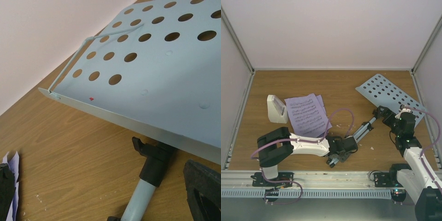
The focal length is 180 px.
1. How far away from the viewer does the pole at pixel (143, 202) sit in mm?
roughly 200 millimeters
2. how far should the hand go to the side and up or down to be in front of the pole at pixel (143, 202)
Measure in mm.
right 50 millimeters; down 108 millimeters
3. Relative to the gripper, how far over to the left or right is the black collar at pixel (155, 161) in mm?
right 65 millimeters
4. How far ahead along the tool axis is the black collar at pixel (155, 161) from the TCP in mm?
roughly 89 millimeters
